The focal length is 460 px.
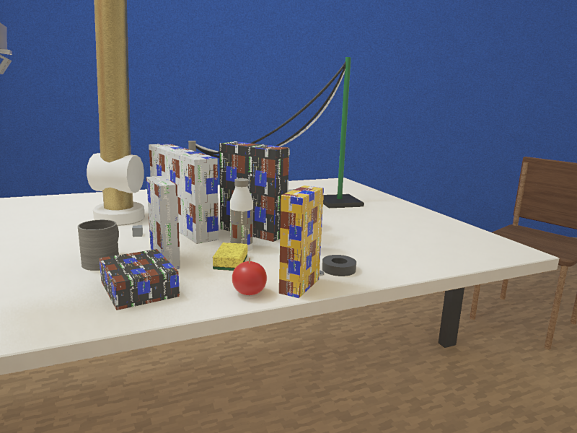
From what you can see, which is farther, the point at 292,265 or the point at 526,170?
the point at 526,170

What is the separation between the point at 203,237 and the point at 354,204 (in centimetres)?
53.9

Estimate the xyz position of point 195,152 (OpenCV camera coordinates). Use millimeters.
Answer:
(-223, -153, 1090)

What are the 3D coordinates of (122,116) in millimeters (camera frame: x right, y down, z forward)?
(-411, -247, 1126)

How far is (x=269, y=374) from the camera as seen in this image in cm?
194.9

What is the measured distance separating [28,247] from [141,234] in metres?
0.23

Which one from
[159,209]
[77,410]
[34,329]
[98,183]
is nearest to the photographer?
[34,329]

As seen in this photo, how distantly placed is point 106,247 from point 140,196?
0.60 meters

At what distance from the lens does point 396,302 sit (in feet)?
8.65

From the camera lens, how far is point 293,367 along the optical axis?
6.559ft

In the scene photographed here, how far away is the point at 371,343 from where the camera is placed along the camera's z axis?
2.21 m

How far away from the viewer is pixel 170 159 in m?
1.10

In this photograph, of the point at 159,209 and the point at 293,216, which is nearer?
the point at 293,216

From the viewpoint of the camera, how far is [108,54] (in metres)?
1.09

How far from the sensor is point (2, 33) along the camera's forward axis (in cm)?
73.0

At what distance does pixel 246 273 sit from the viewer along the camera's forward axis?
77.0cm

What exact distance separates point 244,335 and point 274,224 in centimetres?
132.1

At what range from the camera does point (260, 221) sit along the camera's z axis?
108.0 centimetres

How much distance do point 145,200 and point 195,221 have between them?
1.484ft

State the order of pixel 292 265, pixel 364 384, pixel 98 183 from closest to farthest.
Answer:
pixel 292 265 < pixel 98 183 < pixel 364 384

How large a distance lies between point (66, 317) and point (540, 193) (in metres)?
2.48

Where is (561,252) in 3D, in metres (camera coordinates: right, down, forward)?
(1.308, 0.171, 2.183)
